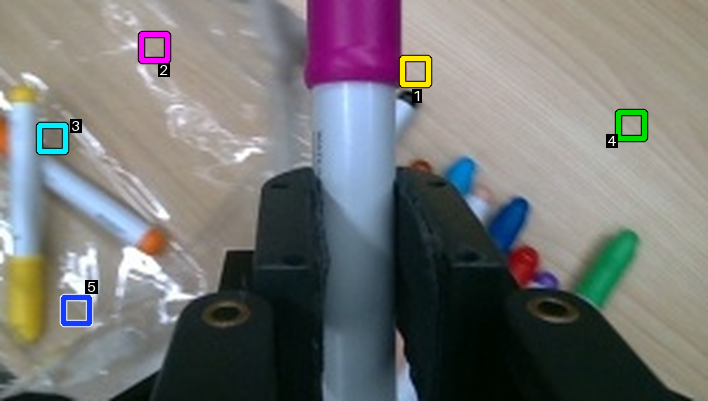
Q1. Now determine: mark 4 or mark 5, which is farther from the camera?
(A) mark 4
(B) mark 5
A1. (A)

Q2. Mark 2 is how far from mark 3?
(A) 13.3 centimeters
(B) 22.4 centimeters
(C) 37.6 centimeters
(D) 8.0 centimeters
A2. (D)

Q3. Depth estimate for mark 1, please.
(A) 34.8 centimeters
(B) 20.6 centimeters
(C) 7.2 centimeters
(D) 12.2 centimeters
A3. (A)

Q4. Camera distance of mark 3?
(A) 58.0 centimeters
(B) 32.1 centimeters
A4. (B)

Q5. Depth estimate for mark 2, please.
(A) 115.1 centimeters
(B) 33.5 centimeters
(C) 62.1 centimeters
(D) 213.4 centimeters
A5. (B)

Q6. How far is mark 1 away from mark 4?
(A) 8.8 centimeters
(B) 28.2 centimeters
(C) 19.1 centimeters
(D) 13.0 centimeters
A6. (D)

